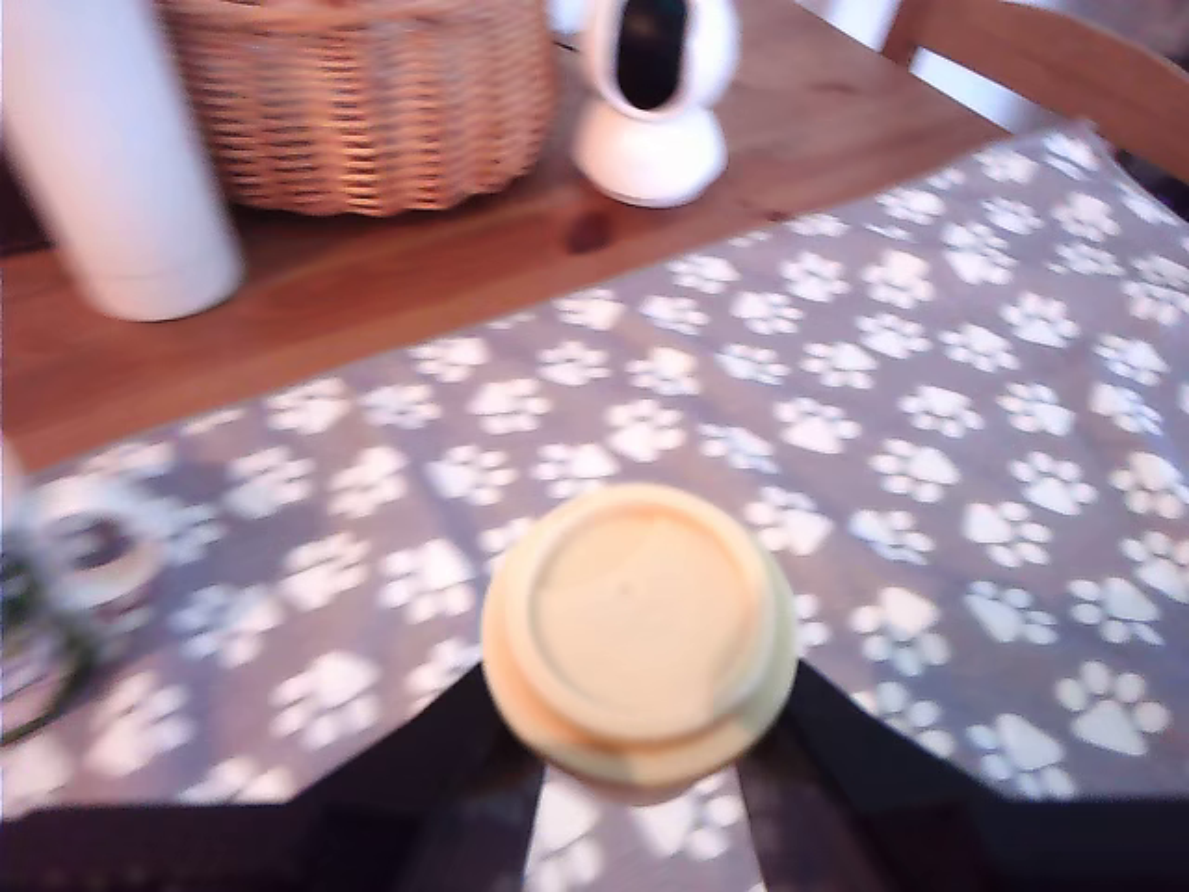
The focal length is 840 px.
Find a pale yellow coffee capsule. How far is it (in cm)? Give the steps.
Pixel: (638, 630)
Edge pixels: (524, 742), (753, 535)
Size in the image = √((753 - 524)² + (742 - 535)²) = 309 px
Real size ≈ 3.1 cm
Depth = focal length × real size / size in the image = 840 × 3.1 / 309 = 8.4 cm
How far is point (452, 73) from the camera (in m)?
0.383
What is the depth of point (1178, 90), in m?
0.511
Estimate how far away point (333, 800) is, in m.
0.080
